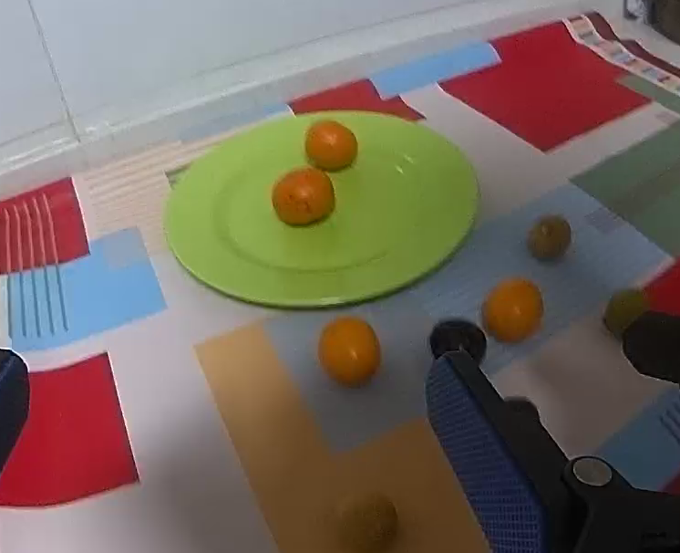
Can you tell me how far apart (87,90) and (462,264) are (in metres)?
0.33

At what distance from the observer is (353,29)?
502mm

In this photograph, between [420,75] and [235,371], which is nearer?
[235,371]

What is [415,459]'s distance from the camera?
0.834ft

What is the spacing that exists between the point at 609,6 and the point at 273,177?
54.5 centimetres

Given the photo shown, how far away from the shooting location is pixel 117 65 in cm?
41.5

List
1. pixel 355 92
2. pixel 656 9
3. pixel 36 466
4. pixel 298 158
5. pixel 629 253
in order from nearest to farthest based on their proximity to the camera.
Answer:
pixel 36 466
pixel 629 253
pixel 298 158
pixel 355 92
pixel 656 9

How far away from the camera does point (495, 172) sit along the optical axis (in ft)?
1.37

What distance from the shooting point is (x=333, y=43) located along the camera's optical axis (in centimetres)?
49.7

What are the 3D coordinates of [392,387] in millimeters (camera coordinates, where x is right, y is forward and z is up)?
(28, 286, -57)

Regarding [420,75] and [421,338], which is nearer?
[421,338]

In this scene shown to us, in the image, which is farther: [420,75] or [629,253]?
[420,75]

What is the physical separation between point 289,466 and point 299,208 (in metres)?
0.17

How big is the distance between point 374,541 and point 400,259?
171 mm

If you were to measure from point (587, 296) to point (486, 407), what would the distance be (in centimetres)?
25.4

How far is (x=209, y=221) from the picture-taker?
37.8cm

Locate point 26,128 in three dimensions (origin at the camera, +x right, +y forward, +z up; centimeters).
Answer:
(-26.2, 40.7, 12.2)

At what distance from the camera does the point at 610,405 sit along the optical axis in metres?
0.26

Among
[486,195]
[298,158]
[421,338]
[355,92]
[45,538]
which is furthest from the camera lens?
[355,92]

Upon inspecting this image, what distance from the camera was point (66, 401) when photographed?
0.930 feet

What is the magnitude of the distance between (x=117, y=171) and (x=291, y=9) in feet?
0.70

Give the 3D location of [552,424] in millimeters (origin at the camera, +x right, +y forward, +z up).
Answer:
(108, 259, -74)

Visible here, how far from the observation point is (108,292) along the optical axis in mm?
350
